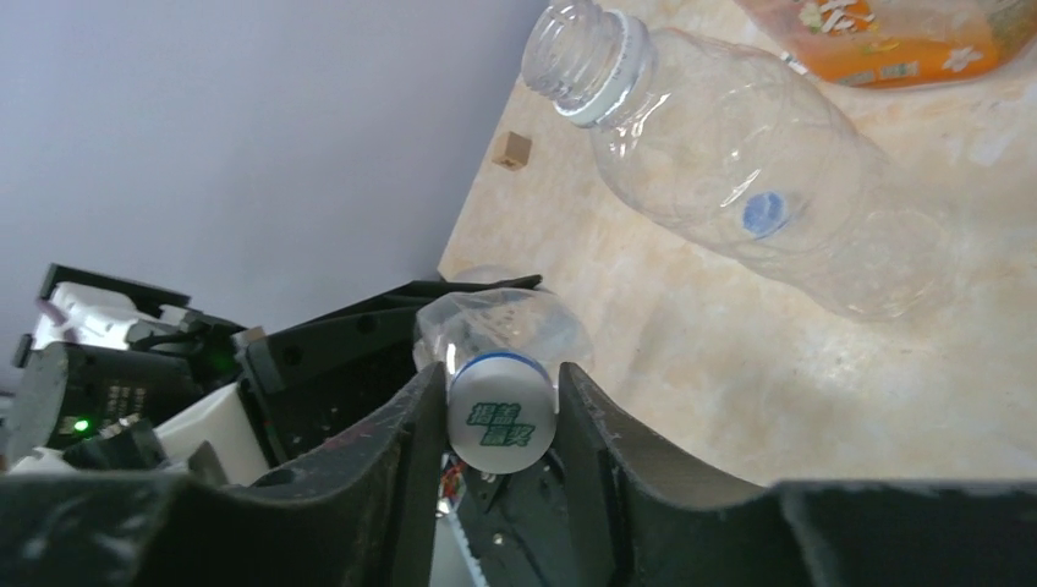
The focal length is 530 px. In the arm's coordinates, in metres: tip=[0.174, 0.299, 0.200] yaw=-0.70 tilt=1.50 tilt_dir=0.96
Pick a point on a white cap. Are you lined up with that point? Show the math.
White cap: at (501, 396)
Spot straight below the gripper: (504, 369)
Gap right in the picture ≈ 0.005 m
Gap up in the picture ≈ -0.010 m
Picture right, in the arm's axes = (cos(yaw), sin(yaw)) = (cos(-0.70), sin(-0.70)) = (0.765, -0.644)
Picture up, in the arm's axes = (-sin(yaw), cos(yaw)) = (0.644, 0.765)
Move = gap right × picture right + gap up × picture up = 0.005 × (0.765, -0.644) + (-0.010) × (0.644, 0.765) = (-0.003, -0.011) m
New position = tip + move = (0.174, 0.299) + (-0.003, -0.011) = (0.171, 0.288) m
Distance to move = √((-0.003)² + (-0.011)²) = 0.011 m
Lined up (within 0.02 m)? 0.011 < 0.02, so yes
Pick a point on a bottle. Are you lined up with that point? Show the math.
Bottle: at (733, 155)
Spot straight below the gripper: (504, 369)
Gap right in the picture ≈ 0.064 m
Gap up in the picture ≈ 0.051 m
Picture right, in the arm's axes = (cos(yaw), sin(yaw)) = (cos(-0.70), sin(-0.70)) = (0.765, -0.644)
Picture up, in the arm's axes = (-sin(yaw), cos(yaw)) = (0.644, 0.765)
Move = gap right × picture right + gap up × picture up = 0.064 × (0.765, -0.644) + 0.051 × (0.644, 0.765) = (0.082, -0.002) m
New position = tip + move = (0.174, 0.299) + (0.082, -0.002) = (0.256, 0.297) m
Distance to move = √(0.082² + (-0.002)²) = 0.082 m
Lined up (within 0.02 m)? 0.082 ≥ 0.02, so no
